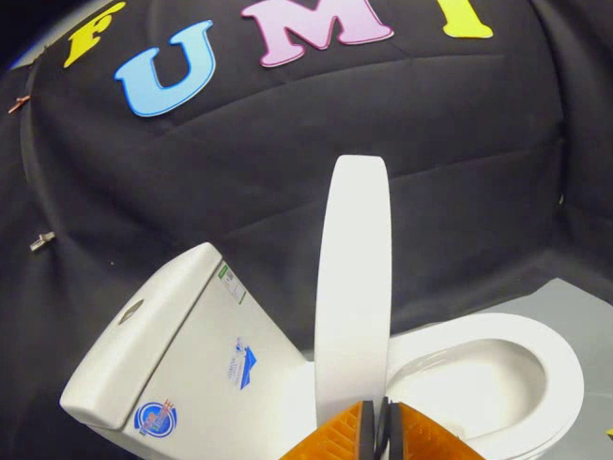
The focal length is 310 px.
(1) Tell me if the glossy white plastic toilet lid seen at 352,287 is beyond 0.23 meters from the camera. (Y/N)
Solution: N
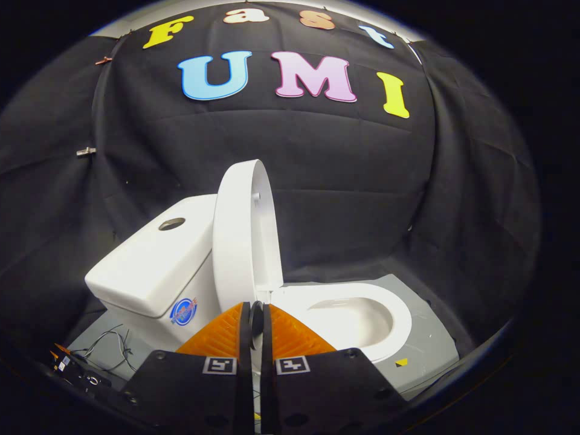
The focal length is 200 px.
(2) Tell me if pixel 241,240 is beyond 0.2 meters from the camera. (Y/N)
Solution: N
